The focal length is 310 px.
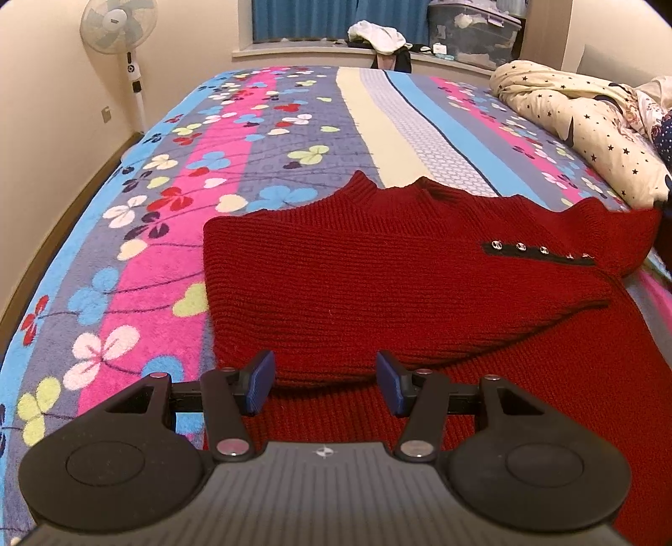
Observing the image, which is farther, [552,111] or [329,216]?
[552,111]

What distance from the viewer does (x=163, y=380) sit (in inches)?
3.34

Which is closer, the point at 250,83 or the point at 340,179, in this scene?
the point at 340,179

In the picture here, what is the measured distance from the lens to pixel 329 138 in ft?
1.79

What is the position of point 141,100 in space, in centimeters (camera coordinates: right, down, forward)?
(-108.7, -105.7, 137.1)

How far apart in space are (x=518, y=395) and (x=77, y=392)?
0.987ft

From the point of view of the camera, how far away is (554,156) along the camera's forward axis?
2.221 ft

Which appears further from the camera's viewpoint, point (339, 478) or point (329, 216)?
point (329, 216)

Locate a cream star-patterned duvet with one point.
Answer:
[579, 117]

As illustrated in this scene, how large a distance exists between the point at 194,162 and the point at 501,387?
1.750 ft

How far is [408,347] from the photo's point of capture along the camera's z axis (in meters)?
0.22

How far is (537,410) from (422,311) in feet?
0.60

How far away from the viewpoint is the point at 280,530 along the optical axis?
0.04 meters

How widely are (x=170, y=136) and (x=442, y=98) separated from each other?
895 mm

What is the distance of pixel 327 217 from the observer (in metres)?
0.34

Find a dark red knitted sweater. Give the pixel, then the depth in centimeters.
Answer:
(378, 269), 27.6 centimeters

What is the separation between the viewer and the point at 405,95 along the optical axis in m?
0.86

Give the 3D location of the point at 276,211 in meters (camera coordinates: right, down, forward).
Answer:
(-0.055, -0.074, 0.331)

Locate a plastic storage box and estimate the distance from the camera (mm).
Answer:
(474, 30), 1410 mm

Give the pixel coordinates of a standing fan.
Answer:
(122, 38)

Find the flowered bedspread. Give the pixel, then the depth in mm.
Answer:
(167, 201), 386 mm

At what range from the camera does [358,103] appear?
73.5 centimetres
